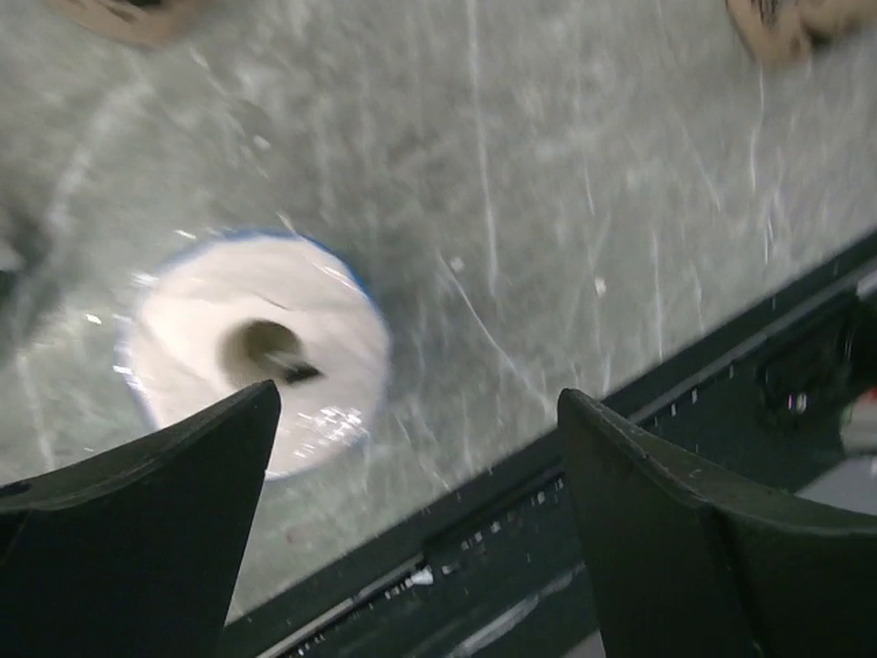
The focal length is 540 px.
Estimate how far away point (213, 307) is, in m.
0.225
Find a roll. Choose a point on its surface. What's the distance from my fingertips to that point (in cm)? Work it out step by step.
Where the fingertips would meet: pixel (415, 396), depth ≈ 14.9 cm
Roll: pixel (254, 307), depth ≈ 22.9 cm
Ahead = object depth - fingertip depth = 22.9 - 14.9 = 8.0 cm
Right of the fingertips ≈ -7.2 cm
Down from the fingertips ≈ -2.8 cm
Total distance = √(ahead² + right² + down²) = √(8.0² + (-7.2)² + (-2.8)²) = 11.1 cm
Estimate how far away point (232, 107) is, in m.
0.318
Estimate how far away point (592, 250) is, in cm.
38.0
